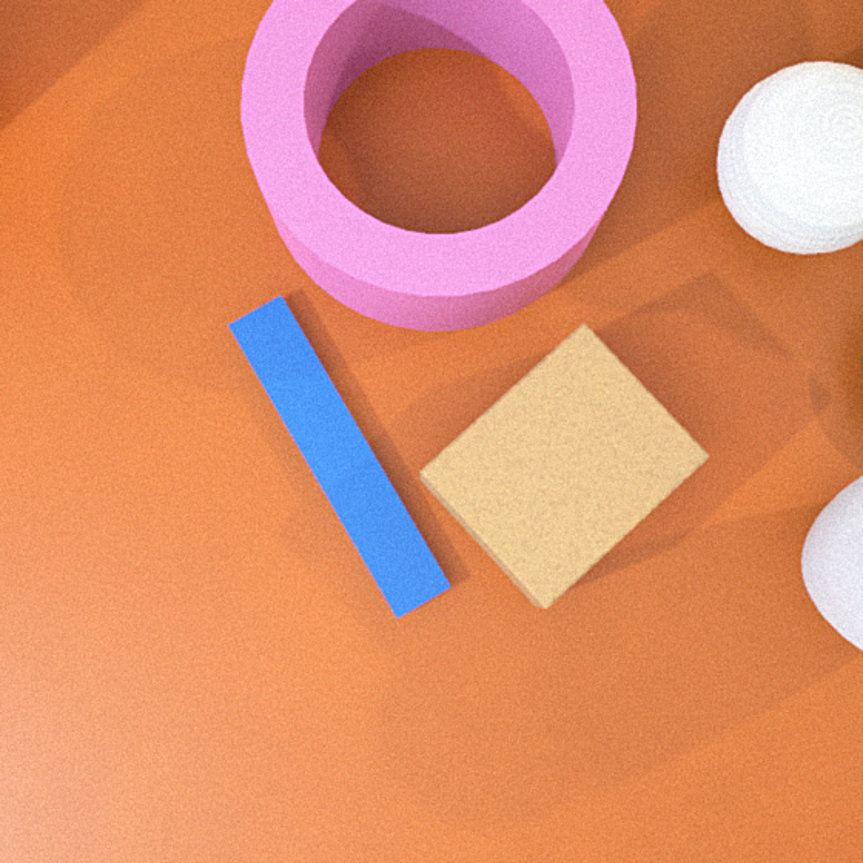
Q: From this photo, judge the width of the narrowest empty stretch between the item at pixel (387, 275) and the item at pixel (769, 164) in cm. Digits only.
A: 2.9
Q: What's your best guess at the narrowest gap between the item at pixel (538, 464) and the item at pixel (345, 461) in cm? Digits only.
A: 0.8
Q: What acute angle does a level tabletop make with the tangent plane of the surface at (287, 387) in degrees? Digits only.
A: 0
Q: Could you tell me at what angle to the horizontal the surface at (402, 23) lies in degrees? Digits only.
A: 90
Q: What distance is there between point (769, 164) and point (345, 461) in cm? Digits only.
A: 15.0
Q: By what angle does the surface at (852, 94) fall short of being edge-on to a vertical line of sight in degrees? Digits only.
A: 68
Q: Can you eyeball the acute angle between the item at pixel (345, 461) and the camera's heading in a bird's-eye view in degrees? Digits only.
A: 35
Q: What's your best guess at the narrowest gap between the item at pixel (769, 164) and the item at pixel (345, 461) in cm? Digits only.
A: 13.0
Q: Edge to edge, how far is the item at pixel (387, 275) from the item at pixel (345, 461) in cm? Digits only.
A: 1.1
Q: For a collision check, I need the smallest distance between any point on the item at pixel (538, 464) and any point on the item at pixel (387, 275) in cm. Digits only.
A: 1.7
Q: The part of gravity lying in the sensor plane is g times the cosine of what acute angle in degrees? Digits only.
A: 83
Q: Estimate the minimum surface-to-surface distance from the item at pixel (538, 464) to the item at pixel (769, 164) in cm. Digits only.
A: 5.8
